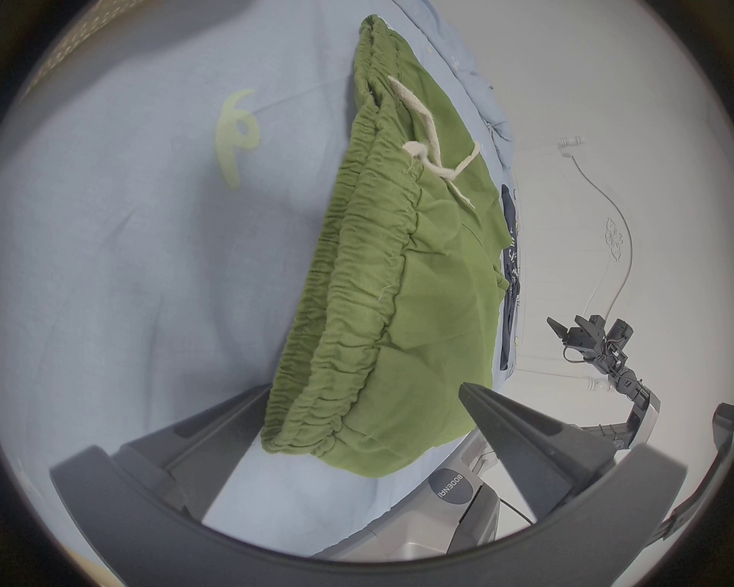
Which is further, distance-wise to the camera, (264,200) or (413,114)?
(413,114)

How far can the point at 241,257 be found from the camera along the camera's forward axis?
75 mm

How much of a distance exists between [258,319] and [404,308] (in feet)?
0.222

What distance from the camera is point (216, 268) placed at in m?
0.068

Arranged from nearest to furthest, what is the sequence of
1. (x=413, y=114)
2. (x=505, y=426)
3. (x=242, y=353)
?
1. (x=505, y=426)
2. (x=242, y=353)
3. (x=413, y=114)

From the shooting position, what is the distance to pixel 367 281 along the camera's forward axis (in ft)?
0.276

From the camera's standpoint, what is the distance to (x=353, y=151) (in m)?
0.090

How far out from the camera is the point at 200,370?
63mm

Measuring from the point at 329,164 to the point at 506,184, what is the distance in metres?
1.042

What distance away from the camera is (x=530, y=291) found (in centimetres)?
83.1

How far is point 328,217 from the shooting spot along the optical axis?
0.315 ft

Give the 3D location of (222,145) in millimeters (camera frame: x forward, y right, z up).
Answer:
(62, -64, 66)

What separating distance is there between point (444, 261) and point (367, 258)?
5.0 cm

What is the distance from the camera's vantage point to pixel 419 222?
9.5cm

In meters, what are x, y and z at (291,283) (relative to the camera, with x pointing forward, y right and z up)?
(0.091, -0.036, 0.005)

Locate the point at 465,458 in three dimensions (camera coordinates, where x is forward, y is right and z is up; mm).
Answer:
(295, 197, -330)

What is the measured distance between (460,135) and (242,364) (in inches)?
11.33

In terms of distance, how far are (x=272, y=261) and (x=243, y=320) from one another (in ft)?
0.095

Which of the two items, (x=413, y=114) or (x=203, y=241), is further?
(x=413, y=114)

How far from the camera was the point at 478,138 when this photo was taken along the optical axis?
39.9cm

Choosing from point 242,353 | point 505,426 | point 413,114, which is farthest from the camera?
point 413,114

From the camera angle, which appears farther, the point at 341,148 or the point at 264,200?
the point at 341,148

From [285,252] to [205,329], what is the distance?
49 mm
